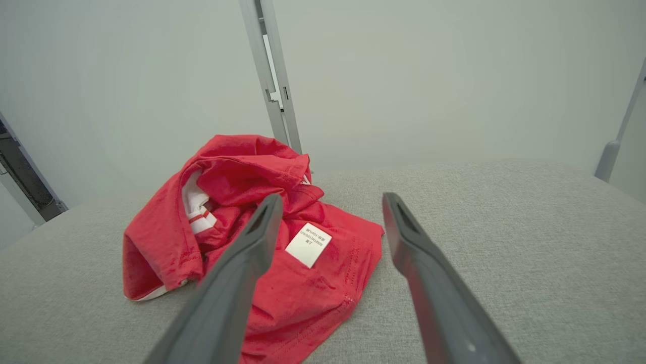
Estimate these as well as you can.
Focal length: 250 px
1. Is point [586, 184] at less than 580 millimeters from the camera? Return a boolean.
True
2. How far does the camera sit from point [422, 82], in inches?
About 26.5 inches.
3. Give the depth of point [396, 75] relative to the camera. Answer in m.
About 0.671 meters.
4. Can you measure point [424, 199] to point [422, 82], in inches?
About 18.0 inches.
